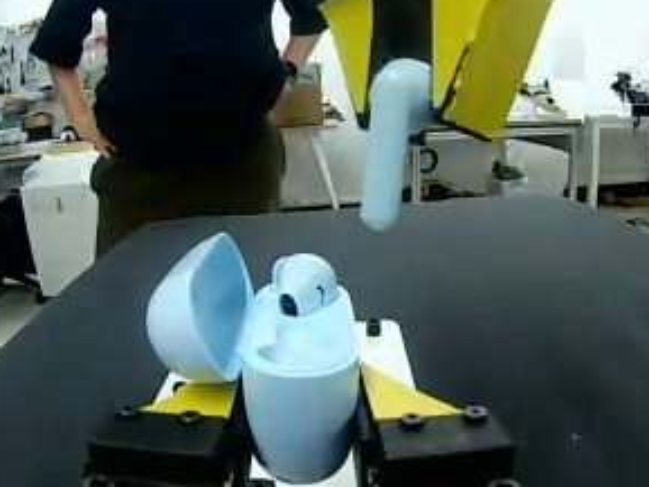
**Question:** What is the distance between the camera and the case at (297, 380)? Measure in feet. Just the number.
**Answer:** 0.3

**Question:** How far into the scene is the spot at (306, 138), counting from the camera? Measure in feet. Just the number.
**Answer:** 9.7

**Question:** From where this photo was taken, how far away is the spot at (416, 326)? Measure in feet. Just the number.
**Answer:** 1.2

